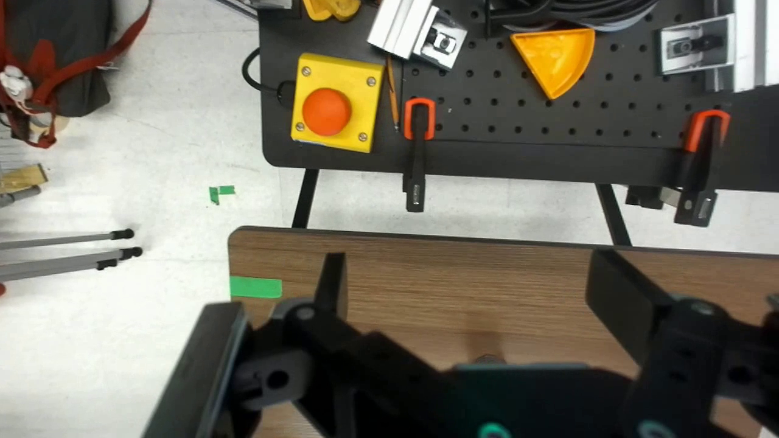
Does a 4.3cm opening suffice to grasp the emergency stop across its width?
No.
I want to know how far the emergency stop is from the camera.
35.3cm.
